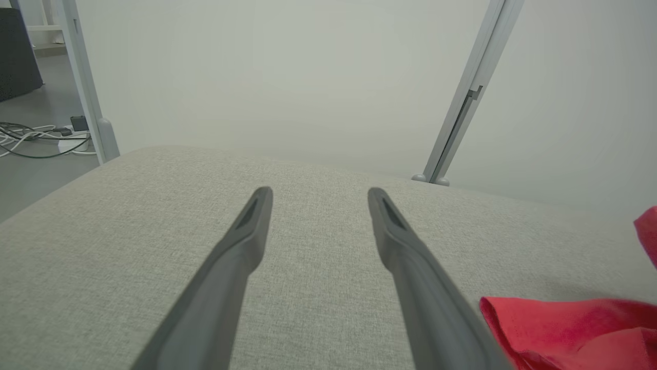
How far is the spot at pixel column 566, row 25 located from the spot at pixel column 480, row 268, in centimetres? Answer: 62.7 cm
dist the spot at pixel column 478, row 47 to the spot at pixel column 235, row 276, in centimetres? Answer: 70.4 cm
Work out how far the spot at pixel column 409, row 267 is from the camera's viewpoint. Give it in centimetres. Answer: 6.9 cm
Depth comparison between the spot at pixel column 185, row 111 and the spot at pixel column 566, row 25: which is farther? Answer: the spot at pixel column 185, row 111
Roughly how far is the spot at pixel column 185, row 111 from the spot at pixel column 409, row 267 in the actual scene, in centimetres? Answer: 81.9 cm
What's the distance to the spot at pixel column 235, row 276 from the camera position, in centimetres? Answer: 6.8 cm
